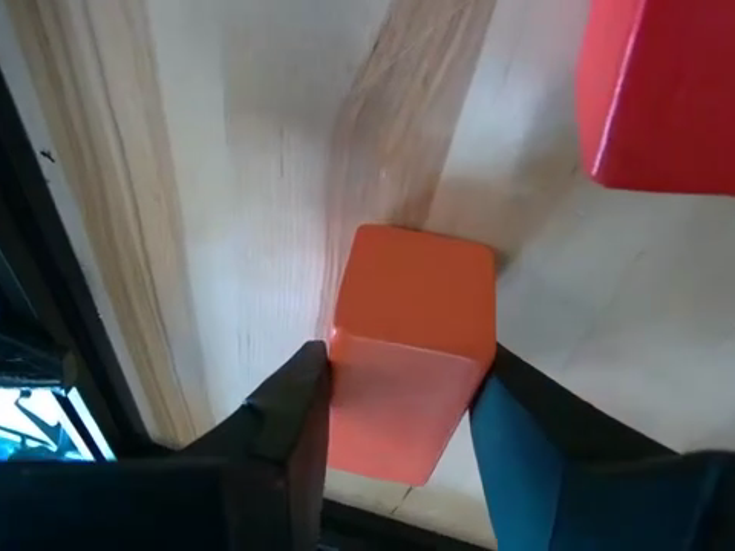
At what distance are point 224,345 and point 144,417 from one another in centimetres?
8.9

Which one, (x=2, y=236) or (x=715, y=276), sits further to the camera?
(x=2, y=236)

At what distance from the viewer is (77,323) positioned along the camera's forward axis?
154mm

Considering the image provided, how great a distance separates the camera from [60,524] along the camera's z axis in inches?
1.35

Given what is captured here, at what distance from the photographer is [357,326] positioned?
0.09 m

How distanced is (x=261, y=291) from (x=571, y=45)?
0.09 m

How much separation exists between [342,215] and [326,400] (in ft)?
0.13

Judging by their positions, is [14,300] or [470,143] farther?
[14,300]

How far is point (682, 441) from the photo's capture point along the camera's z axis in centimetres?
13.5

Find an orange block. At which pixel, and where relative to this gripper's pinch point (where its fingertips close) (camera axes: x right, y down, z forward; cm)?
[414,352], offset (0.1, -0.7, -2.3)

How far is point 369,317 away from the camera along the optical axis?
3.49 inches

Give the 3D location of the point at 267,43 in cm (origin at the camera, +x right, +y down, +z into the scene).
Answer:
(-1.7, -4.0, 8.4)

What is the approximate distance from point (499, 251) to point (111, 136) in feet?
0.29

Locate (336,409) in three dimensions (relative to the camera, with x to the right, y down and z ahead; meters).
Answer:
(-0.007, 0.028, 0.103)

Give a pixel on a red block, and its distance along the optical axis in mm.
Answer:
[718, 92], 48 mm

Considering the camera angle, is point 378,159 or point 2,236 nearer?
point 378,159

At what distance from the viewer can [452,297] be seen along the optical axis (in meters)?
0.09

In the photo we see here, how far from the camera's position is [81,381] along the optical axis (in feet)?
0.54

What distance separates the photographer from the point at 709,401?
12.1cm
